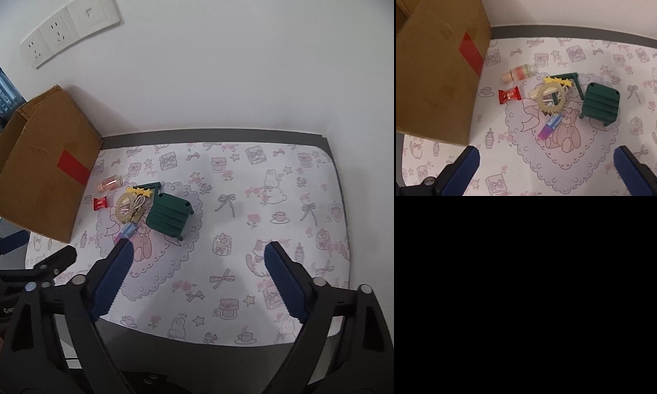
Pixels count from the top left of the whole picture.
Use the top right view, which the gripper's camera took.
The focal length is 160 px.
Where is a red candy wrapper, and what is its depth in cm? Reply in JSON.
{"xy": [510, 96], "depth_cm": 29.3}
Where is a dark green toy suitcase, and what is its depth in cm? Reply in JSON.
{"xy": [600, 103], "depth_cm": 24.9}
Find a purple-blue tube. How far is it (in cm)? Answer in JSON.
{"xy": [549, 127], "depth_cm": 26.4}
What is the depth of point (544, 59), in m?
0.320
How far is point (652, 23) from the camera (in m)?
0.345
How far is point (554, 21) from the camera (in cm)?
36.1
